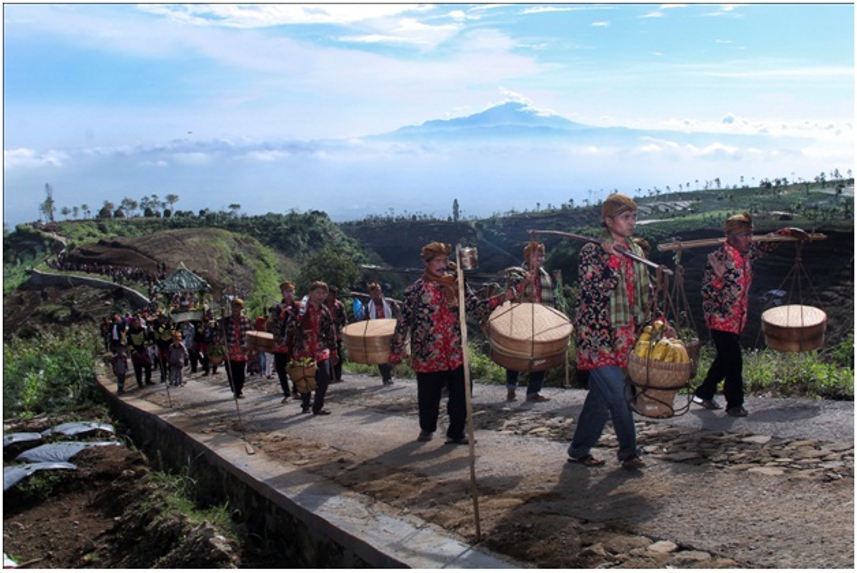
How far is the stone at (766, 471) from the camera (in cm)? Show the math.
Edge pixels: (747, 470), (784, 471)
True size ~ 23.8 cm
Size in pixels = sqrt((784 - 747)**2 + (471 - 470)**2) = 37 px
Focal length ~ 950 px
Distance from the camera = focal length * true size / size in pixels = 950 * 23.8 / 37 = 611.1 cm
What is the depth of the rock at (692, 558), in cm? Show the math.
Edge pixels: (672, 558), (710, 555)
True size ~ 19.0 cm
Size in pixels = sqrt((710 - 672)**2 + (558 - 555)**2) = 38 px
Distance from the camera = focal length * true size / size in pixels = 950 * 19.0 / 38 = 475.0 cm
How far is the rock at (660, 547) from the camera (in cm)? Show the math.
Edge pixels: (647, 547), (678, 547)
True size ~ 16.2 cm
Size in pixels = 678 - 647 = 31 px
Distance from the camera = focal length * true size / size in pixels = 950 * 16.2 / 31 = 496.5 cm
